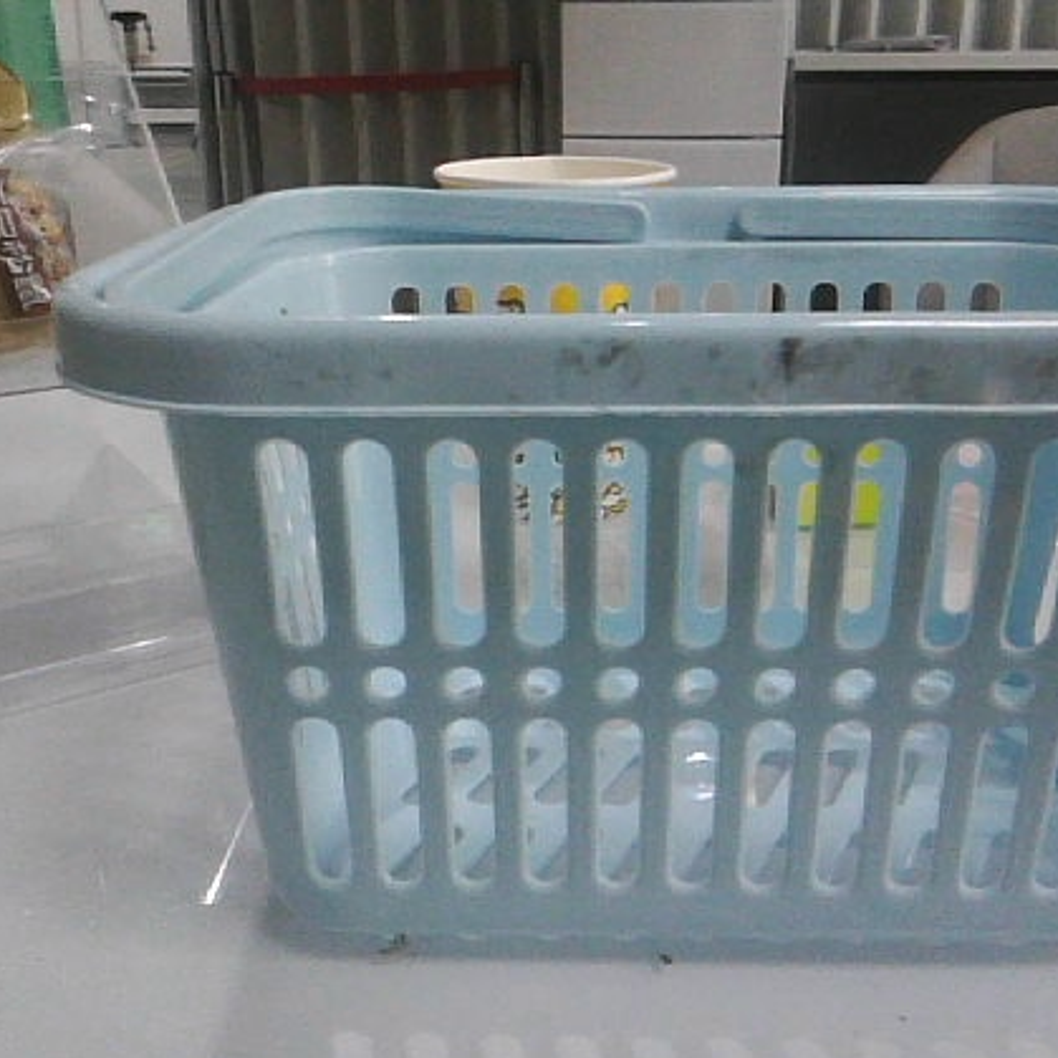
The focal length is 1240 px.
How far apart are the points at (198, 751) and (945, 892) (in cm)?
26.5
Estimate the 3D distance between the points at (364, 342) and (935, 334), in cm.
11.2
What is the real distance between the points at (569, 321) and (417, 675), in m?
0.100
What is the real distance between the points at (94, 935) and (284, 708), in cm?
10.8
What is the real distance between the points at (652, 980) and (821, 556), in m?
0.132
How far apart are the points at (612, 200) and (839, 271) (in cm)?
8.6
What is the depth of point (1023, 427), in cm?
27.1
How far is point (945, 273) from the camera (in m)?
0.449
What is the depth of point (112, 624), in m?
0.539
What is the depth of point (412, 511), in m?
0.282
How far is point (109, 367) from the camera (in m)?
0.259
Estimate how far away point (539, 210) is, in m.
0.447
